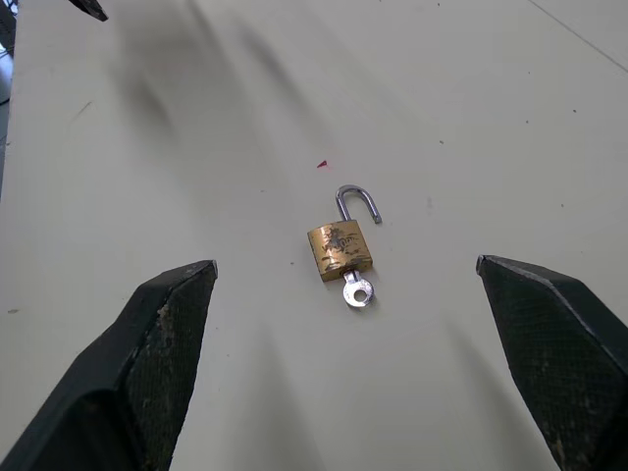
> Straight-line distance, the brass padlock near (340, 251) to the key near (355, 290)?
approximately 0.7 inches
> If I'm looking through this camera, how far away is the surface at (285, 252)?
approximately 7.5 inches
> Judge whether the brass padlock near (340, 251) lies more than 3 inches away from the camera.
yep
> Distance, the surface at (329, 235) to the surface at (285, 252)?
approximately 1.1 inches
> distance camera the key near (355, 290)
approximately 6.8 inches
